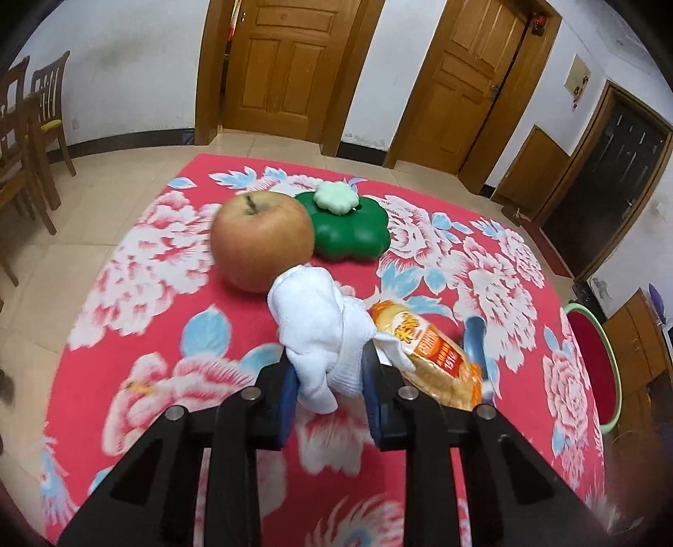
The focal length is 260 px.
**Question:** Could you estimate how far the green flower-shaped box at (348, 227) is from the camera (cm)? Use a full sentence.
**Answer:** The camera is separated from the green flower-shaped box at (348, 227) by 21 cm.

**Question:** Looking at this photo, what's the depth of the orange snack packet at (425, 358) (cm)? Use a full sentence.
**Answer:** The distance from the camera to the orange snack packet at (425, 358) is 13 cm.

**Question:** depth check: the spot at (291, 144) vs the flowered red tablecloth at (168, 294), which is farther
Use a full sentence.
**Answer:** Of the spot at (291, 144) and the flowered red tablecloth at (168, 294), the more distant from the viewpoint is the spot at (291, 144).

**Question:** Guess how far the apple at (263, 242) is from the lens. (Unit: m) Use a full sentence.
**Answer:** The distance between the lens and the apple at (263, 242) is 0.14 m.

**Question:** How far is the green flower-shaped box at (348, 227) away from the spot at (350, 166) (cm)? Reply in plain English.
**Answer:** Straight-line distance, the green flower-shaped box at (348, 227) to the spot at (350, 166): 158 cm.

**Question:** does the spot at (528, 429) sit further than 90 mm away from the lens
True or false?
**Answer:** true

